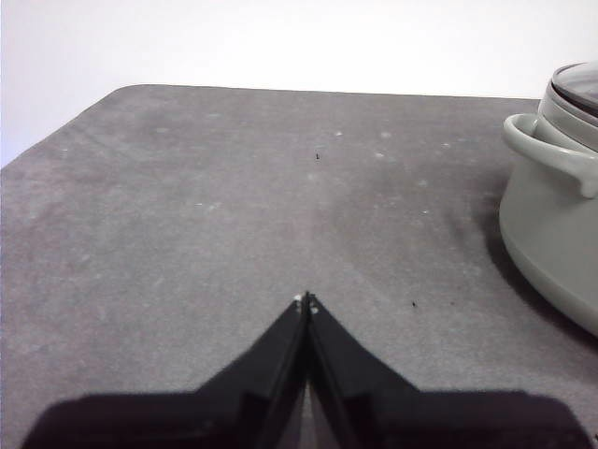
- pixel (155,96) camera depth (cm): 68
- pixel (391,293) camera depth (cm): 31
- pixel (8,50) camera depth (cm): 71
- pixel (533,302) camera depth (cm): 31
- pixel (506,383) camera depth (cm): 25
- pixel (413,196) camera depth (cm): 43
